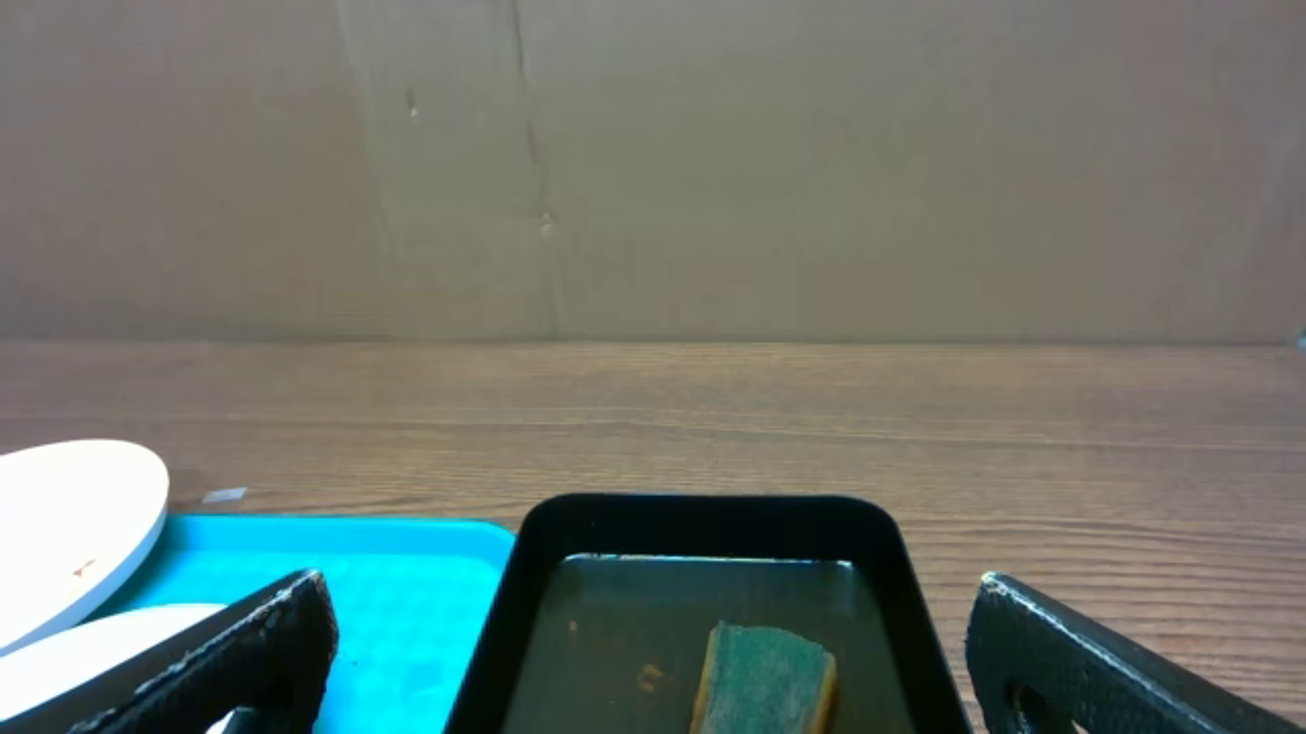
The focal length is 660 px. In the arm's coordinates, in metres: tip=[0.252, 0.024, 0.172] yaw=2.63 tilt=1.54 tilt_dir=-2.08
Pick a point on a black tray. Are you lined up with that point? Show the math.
Black tray: pixel (637, 567)
Spot straight below the gripper: below the image
Offset right in the image ≈ -0.015 m
Offset up in the image ≈ 0.202 m
Image right, in the arm's axes = (cos(yaw), sin(yaw)) = (cos(2.63), sin(2.63)) = (-0.872, 0.490)
Image up, in the arm's axes = (-sin(yaw), cos(yaw)) = (-0.490, -0.872)
Move = offset right * image right + offset up * image up = -0.015 * (-0.872, 0.490) + 0.202 * (-0.490, -0.872) = (-0.086, -0.183) m
New position = tip + move = (0.252, 0.024) + (-0.086, -0.183) = (0.166, -0.159) m
Length of the move = sqrt((-0.086)^2 + (-0.183)^2) = 0.202 m
Lined up (within 0.02 m)? 0.202 >= 0.02, so no
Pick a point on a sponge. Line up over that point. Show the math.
Sponge: pixel (768, 671)
Spot straight below the gripper: below the image
Offset right in the image ≈ 0.040 m
Offset up in the image ≈ 0.112 m
Image right, in the arm's axes = (cos(yaw), sin(yaw)) = (cos(2.63), sin(2.63)) = (-0.872, 0.490)
Image up, in the arm's axes = (-sin(yaw), cos(yaw)) = (-0.490, -0.872)
Move = offset right * image right + offset up * image up = 0.040 * (-0.872, 0.490) + 0.112 * (-0.490, -0.872) = (-0.090, -0.078) m
New position = tip + move = (0.252, 0.024) + (-0.090, -0.078) = (0.162, -0.054) m
Length of the move = sqrt((-0.090)^2 + (-0.078)^2) = 0.119 m
Already lined up (within 0.02 m)? 0.119 >= 0.02, so no
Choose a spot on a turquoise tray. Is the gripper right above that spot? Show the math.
Turquoise tray: pixel (411, 569)
Spot straight below the gripper: below the image
Offset right in the image ≈ -0.141 m
Offset up in the image ≈ 0.208 m
Image right, in the arm's axes = (cos(yaw), sin(yaw)) = (cos(2.63), sin(2.63)) = (-0.872, 0.490)
Image up, in the arm's axes = (-sin(yaw), cos(yaw)) = (-0.490, -0.872)
Move = offset right * image right + offset up * image up = -0.141 * (-0.872, 0.490) + 0.208 * (-0.490, -0.872) = (0.021, -0.250) m
New position = tip + move = (0.252, 0.024) + (0.021, -0.250) = (0.273, -0.226) m
Length of the move = sqrt(0.021^2 + (-0.250)^2) = 0.251 m
Lined up (within 0.02 m)? 0.251 >= 0.02, so no
